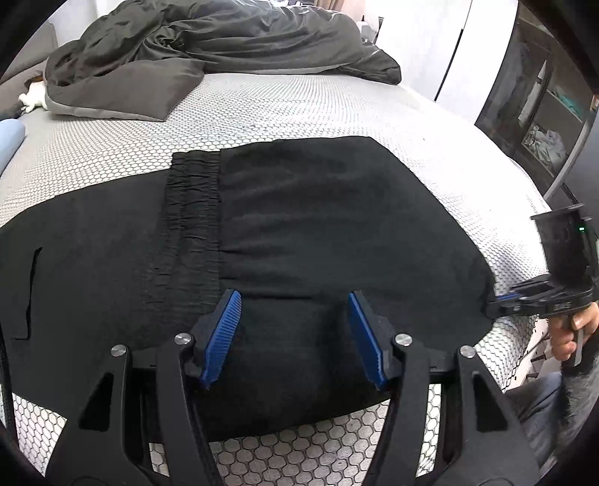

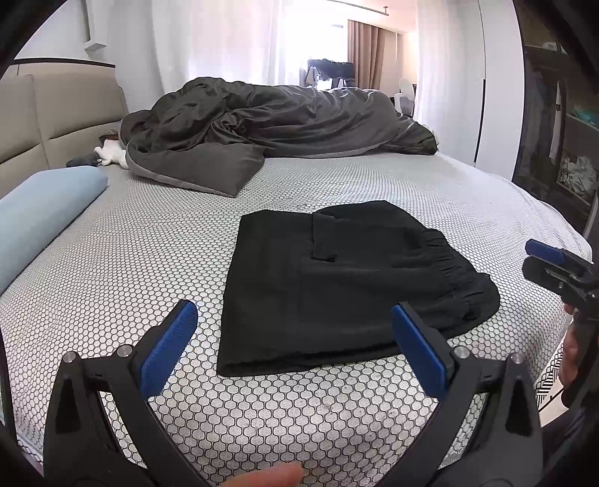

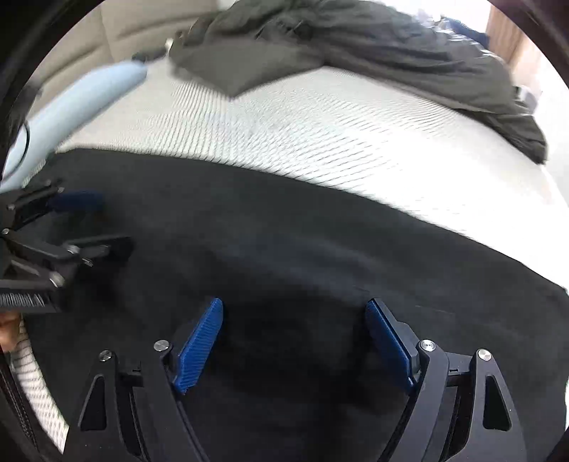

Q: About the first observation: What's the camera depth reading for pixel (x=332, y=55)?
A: around 74.6 cm
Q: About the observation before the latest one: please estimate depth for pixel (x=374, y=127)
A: around 104.4 cm
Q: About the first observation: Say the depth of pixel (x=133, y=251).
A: around 16.1 cm
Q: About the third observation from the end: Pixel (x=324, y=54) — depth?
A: around 73.1 cm
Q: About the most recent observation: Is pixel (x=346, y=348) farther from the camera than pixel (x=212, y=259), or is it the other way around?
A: pixel (x=212, y=259)
